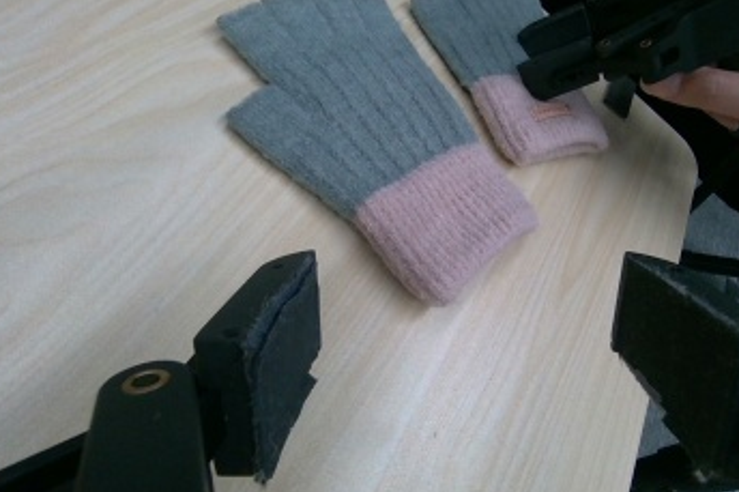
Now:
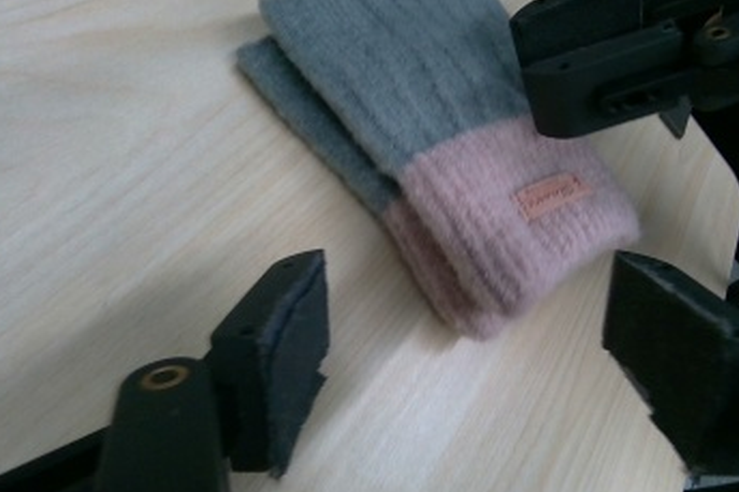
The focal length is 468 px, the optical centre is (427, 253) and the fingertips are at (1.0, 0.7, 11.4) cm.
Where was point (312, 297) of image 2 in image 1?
[302, 299]
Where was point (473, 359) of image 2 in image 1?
[442, 323]
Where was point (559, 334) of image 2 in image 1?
[517, 297]
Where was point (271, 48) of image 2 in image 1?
[252, 107]
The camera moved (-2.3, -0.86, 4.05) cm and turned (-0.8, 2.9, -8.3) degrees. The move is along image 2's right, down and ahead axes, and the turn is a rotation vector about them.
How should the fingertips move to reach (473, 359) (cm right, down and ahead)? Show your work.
Same point in image 1: (442, 323)
Lens distortion: small
With the camera's turn undone = (442, 323) rotated by (0.8, -2.9, 8.3) degrees = (409, 316)
Shift in x = 409 - 473 = -64 px
Pixels from centre = 409 - 427 = -18 px
Depth = (focal length × move right - pixels from centre × move ahead) / shift = (468 × (-2.3) - (-18) × 4.05) / (-64) = (-1076.4 - (-72.9)) / (-64) = -1003.5 / (-64) = 15.7 cm
Right of the camera = (x - centre x) × depth / focal length = (473 - 427) × 15.7 / 468 = 1.5 cm
Down from the camera = (y - centre y) × depth / focal length = (359 - 253) × 15.7 / 468 = 3.6 cm
Offset = (right, down, depth) - fingertips = (1.5, 3.6, 15.7) - (1.0, 0.7, 11.4) = (0.5, 2.9, 4.3) cm
Between the fingers? no
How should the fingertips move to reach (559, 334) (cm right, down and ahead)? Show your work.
Same point in image 1: (517, 297)
Lens distortion: small
With the camera's turn undone = (517, 297) rotated by (0.8, -2.9, 8.3) degrees = (486, 301)
Shift in x = 486 - 559 = -73 px
Pixels from centre = 486 - 427 = 59 px
Depth = (focal length × move right - pixels from centre × move ahead) / shift = (468 × (-2.3) - 59 × 4.05) / (-73) = (-1076.4 - 238.95) / (-73) = -1315.35 / (-73) = 18.0 cm
Right of the camera = (x - centre x) × depth / focal length = (559 - 427) × 18.0 / 468 = 5.1 cm
Down from the camera = (y - centre y) × depth / focal length = (334 - 253) × 18.0 / 468 = 3.1 cm
Offset = (right, down, depth) - fingertips = (5.1, 3.1, 18.0) - (1.0, 0.7, 11.4) = (4.1, 2.4, 6.6) cm
Between the fingers? no
